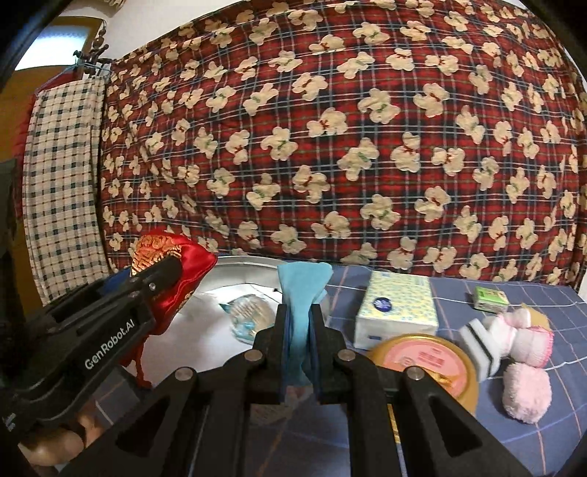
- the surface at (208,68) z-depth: 41.1 centimeters.
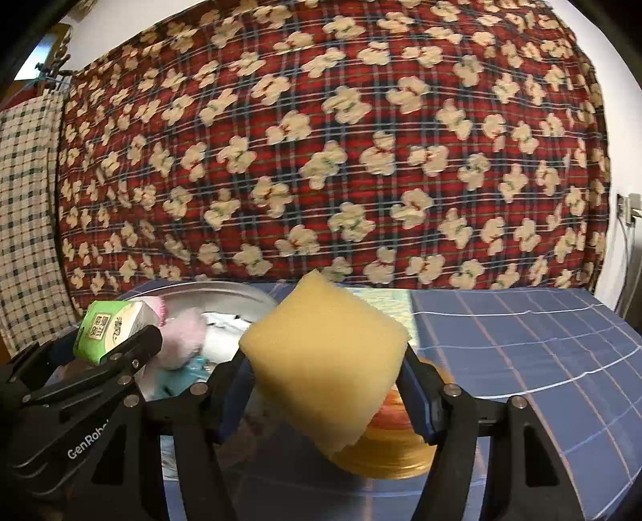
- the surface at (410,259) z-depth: 44.6 centimeters.
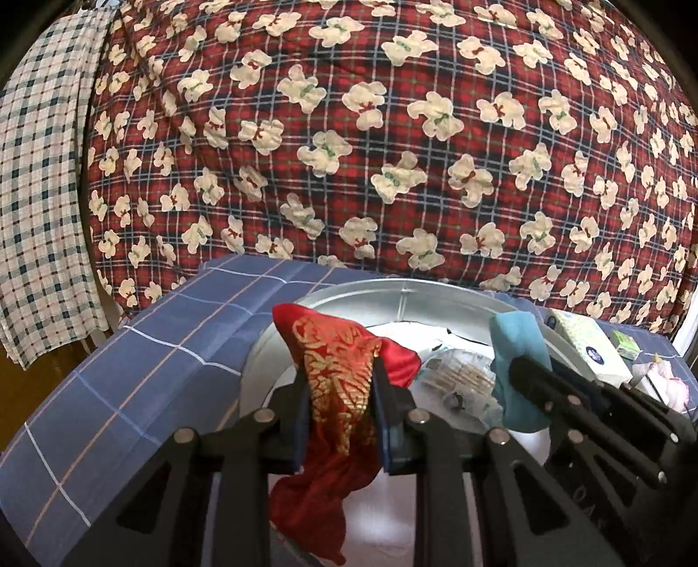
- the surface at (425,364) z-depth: 20.9 centimeters.
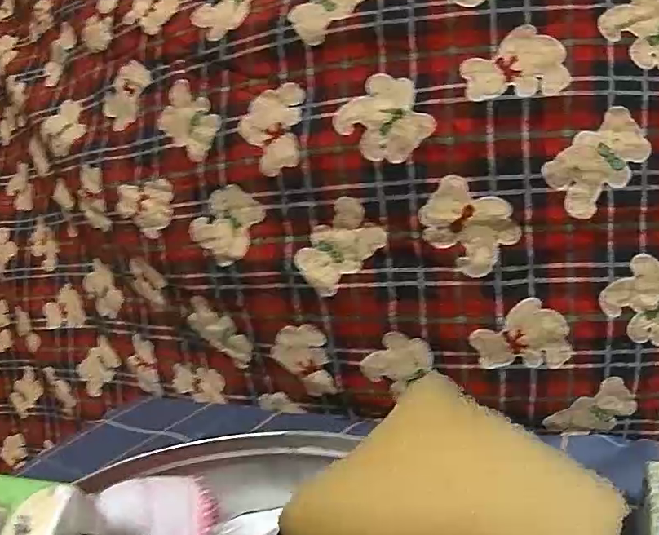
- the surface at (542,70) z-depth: 31.6 centimeters.
